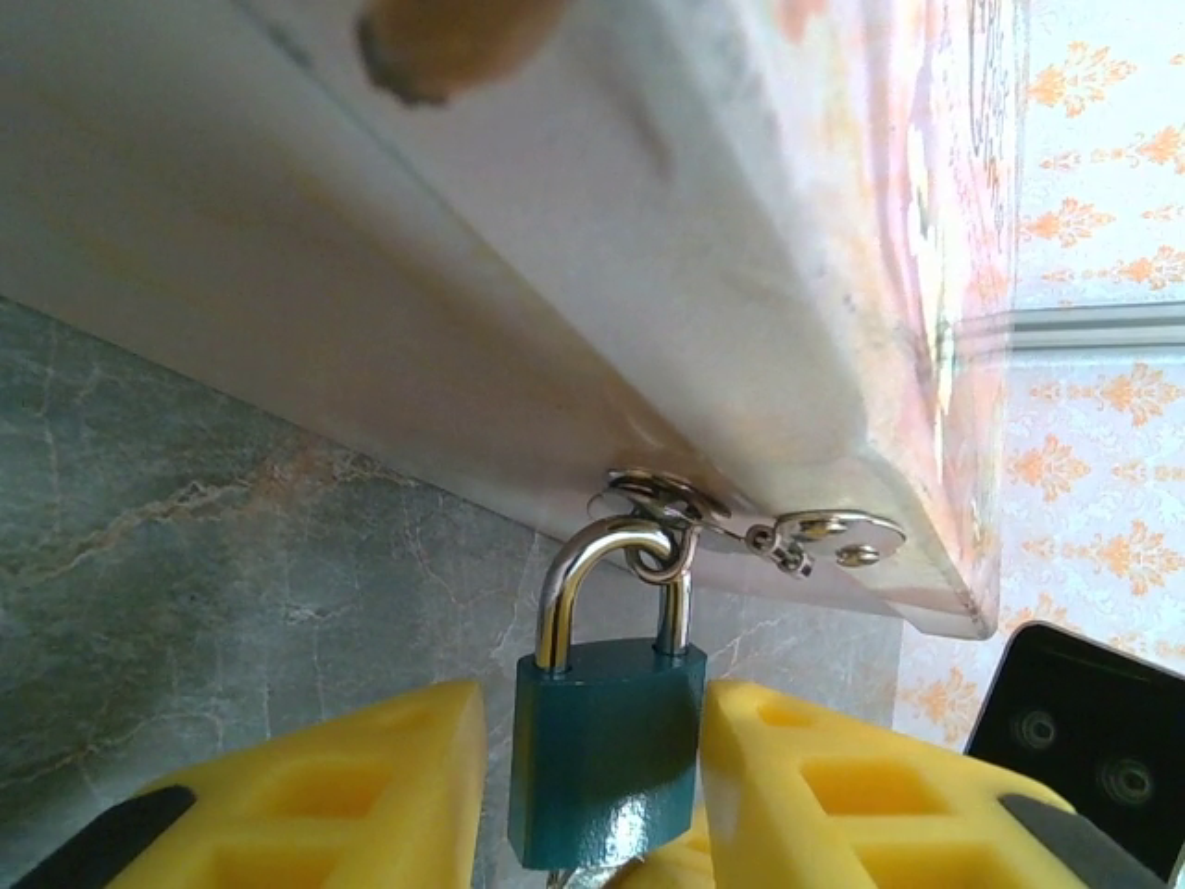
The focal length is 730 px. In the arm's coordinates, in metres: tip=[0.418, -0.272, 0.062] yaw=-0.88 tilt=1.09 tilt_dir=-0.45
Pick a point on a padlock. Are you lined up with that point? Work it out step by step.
Padlock: at (606, 712)
Going straight down, the gripper lands at: (592, 715)
Offset right in the picture ~ -0.004 m
Offset up in the picture ~ 0.003 m
Picture right, in the arm's axes = (cos(yaw), sin(yaw)) = (cos(-0.88), sin(-0.88)) = (0.637, -0.771)
Picture up, in the arm's axes = (-sin(yaw), cos(yaw)) = (0.771, 0.637)
Move = offset right * picture right + offset up * picture up = -0.004 * (0.637, -0.771) + 0.003 * (0.771, 0.637) = (0.000, 0.005) m
Target = tip + move = (0.418, -0.272) + (0.000, 0.005) = (0.418, -0.267) m
Distance to move = sqrt(0.000**2 + 0.005**2) = 0.005 m
Lined up (within 0.02 m)? 0.005 < 0.02, so yes
